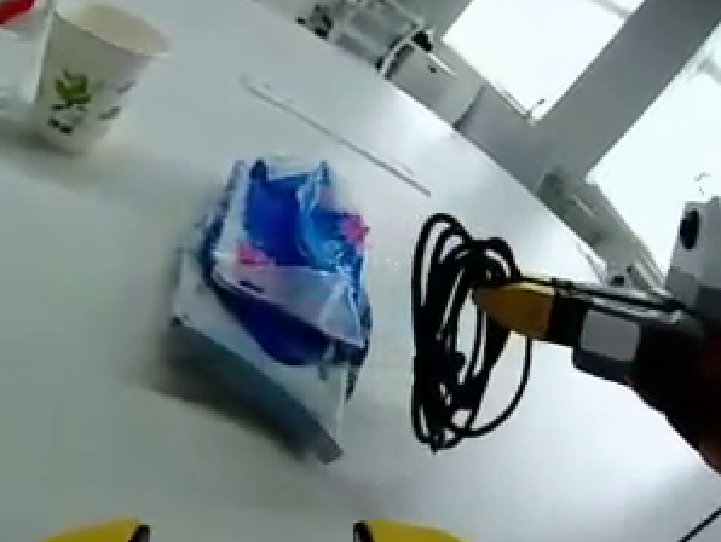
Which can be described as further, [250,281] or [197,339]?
[250,281]

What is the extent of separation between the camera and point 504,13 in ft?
12.700

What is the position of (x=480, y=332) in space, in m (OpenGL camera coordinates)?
(0.070, -0.035, -0.292)

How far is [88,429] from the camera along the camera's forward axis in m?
0.169

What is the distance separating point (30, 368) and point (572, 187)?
311.4 centimetres

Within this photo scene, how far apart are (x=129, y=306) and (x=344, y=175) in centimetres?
33.9

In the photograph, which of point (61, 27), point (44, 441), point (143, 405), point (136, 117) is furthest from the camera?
point (136, 117)

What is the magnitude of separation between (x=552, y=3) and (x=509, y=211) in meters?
3.423

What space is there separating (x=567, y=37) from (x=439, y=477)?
3864 millimetres

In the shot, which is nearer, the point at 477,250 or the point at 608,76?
the point at 477,250

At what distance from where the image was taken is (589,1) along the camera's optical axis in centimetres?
321.2

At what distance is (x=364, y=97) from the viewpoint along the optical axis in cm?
86.5

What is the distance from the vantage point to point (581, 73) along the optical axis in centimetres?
311.4

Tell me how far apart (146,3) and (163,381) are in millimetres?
546

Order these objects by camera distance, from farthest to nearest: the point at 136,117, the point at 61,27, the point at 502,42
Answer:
the point at 502,42 → the point at 136,117 → the point at 61,27

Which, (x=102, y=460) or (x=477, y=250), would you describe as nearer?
(x=102, y=460)

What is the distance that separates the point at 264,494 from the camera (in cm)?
20.5

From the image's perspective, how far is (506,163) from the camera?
69.41 inches

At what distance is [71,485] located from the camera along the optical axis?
0.486 ft

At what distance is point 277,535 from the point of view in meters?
0.195

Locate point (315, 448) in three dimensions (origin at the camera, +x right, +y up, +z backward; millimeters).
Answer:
(-20, -85, -235)

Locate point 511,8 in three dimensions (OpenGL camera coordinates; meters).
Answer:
(1.379, 2.199, -3.821)

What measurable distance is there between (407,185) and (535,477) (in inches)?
15.74
